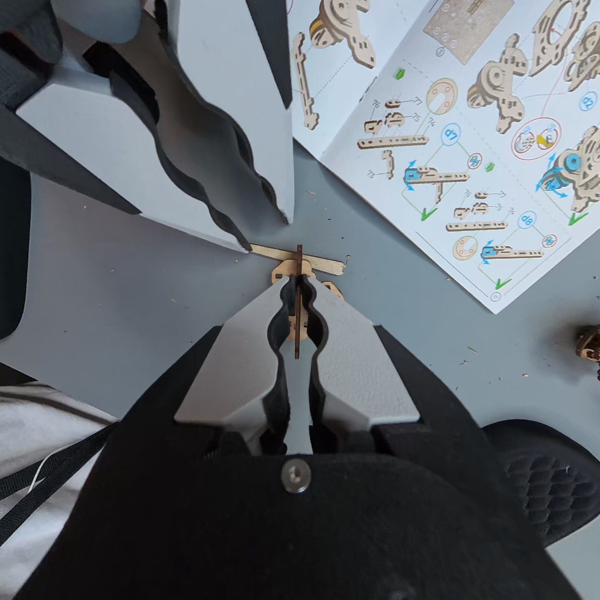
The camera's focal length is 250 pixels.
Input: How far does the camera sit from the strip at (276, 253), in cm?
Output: approx. 16.3 centimetres
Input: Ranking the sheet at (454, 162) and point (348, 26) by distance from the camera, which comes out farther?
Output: the sheet at (454, 162)
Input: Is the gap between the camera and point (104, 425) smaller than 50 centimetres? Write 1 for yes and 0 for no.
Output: 1
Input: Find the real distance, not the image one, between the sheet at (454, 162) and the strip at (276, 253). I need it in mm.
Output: approx. 113 millimetres
